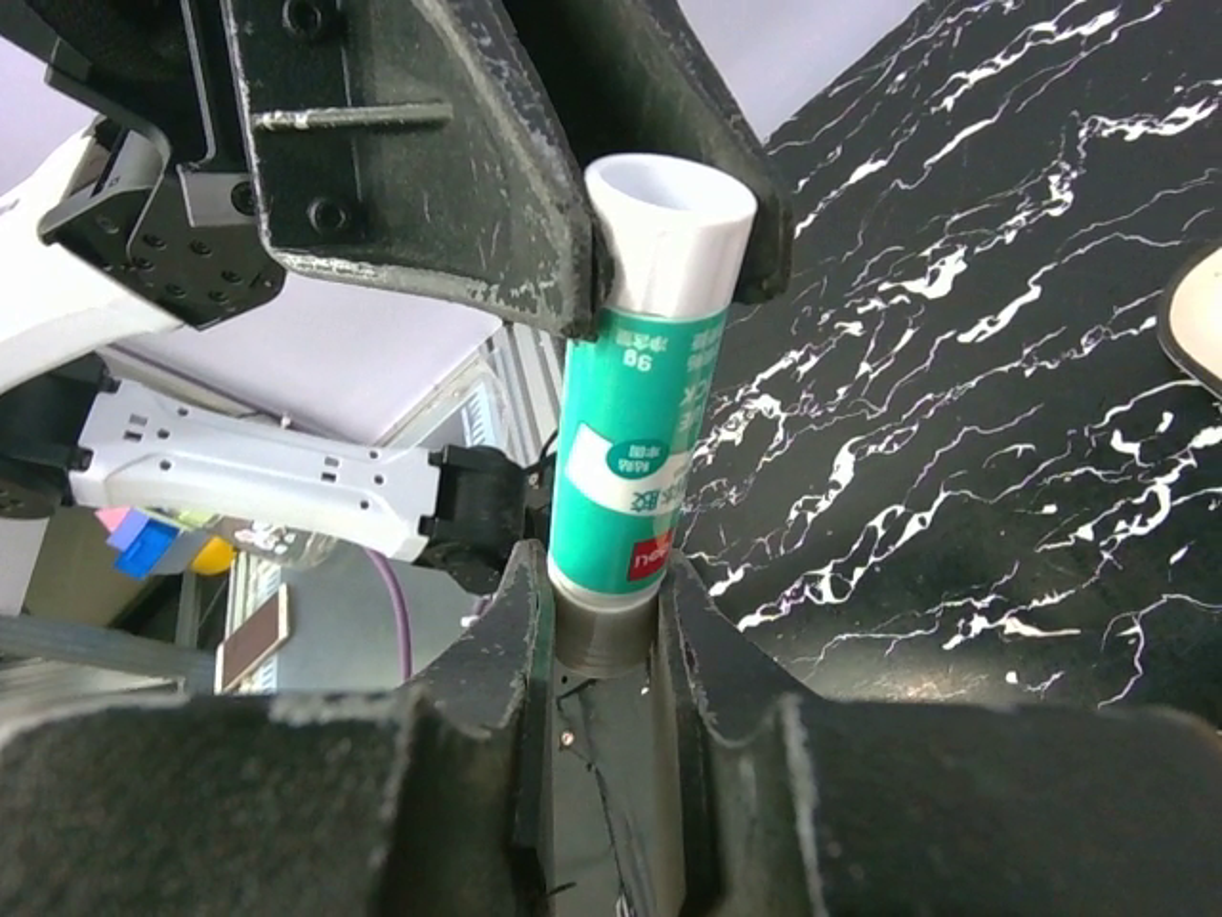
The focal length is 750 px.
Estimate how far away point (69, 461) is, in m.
0.39
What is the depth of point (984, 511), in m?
0.41
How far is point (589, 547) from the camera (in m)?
0.11
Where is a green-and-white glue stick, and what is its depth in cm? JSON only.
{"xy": [676, 218], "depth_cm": 7.6}
